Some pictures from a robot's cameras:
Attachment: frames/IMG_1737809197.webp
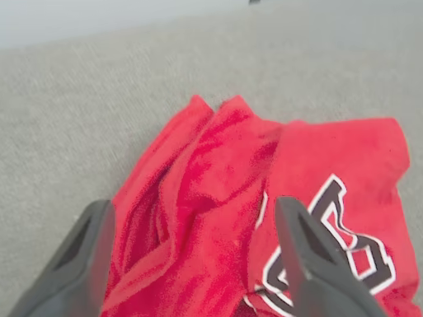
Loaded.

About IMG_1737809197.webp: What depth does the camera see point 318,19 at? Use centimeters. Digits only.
45.8
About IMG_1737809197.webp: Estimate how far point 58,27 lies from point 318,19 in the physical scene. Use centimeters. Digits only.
38.5
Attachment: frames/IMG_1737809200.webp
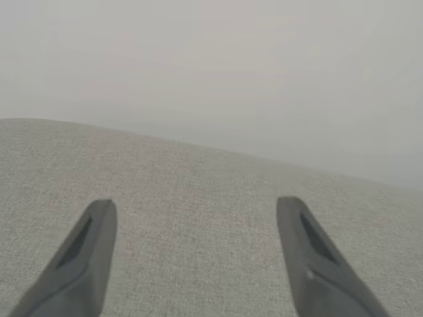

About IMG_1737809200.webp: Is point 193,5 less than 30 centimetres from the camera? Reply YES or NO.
NO.
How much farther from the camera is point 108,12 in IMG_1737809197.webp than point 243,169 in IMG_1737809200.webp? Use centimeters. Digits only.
21.4
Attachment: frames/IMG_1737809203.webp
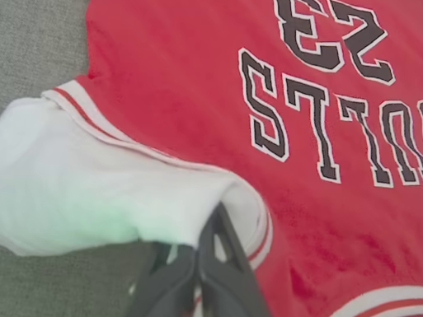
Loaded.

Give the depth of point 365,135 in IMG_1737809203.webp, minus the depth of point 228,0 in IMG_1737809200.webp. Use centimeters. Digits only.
-34.4
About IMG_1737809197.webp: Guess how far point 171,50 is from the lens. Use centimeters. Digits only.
39.4
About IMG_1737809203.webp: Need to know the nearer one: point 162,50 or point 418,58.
point 162,50
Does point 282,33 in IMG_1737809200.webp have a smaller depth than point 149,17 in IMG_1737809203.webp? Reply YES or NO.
NO.
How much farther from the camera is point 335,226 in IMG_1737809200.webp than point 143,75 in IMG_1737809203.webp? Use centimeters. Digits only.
14.7
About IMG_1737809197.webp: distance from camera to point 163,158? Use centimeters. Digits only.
26.0
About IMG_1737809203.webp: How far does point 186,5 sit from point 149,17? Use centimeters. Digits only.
2.8
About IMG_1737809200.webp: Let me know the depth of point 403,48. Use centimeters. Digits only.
60.4
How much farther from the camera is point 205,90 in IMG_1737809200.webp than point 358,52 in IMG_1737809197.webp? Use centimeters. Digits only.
22.8
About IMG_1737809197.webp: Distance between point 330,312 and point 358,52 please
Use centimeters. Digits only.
41.6
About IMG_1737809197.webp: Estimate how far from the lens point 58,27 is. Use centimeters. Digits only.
59.9
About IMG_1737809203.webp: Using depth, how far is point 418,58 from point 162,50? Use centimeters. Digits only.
19.3
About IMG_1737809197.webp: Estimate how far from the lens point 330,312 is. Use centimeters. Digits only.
7.4
